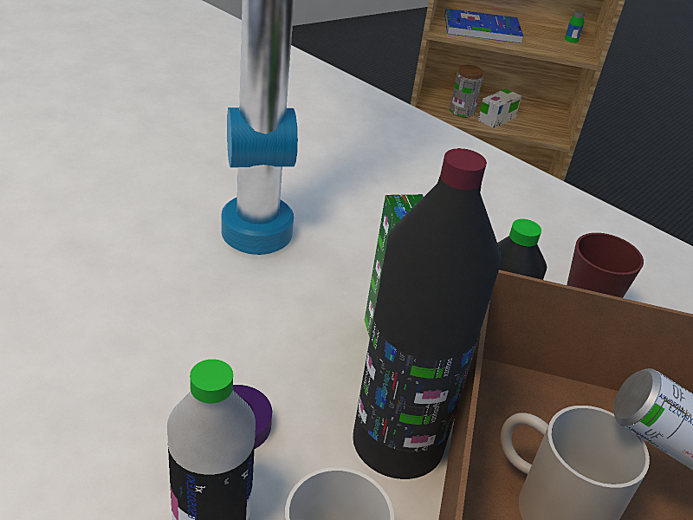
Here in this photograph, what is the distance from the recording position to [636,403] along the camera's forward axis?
608 millimetres

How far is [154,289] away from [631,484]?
52.9 centimetres

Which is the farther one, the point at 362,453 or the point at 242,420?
the point at 362,453

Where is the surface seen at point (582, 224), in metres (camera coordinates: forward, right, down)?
(1.055, 0.328, -0.050)

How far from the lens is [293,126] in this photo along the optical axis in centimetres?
84.3

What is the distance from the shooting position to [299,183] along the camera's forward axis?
41.63 inches

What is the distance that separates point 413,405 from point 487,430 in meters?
0.148

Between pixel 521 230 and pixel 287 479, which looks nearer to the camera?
pixel 287 479

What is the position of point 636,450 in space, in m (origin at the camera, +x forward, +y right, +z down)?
(0.633, 0.241, 0.158)

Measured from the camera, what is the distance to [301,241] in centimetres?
95.4

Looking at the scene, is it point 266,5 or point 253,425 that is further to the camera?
point 266,5

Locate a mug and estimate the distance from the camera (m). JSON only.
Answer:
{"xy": [586, 453], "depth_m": 0.682}

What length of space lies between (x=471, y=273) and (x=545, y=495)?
0.214 meters

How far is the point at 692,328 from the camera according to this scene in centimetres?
73.6

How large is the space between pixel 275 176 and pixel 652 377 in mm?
467

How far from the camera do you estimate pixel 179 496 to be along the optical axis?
58.0 centimetres

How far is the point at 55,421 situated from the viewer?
0.699 meters

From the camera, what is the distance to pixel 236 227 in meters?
0.905
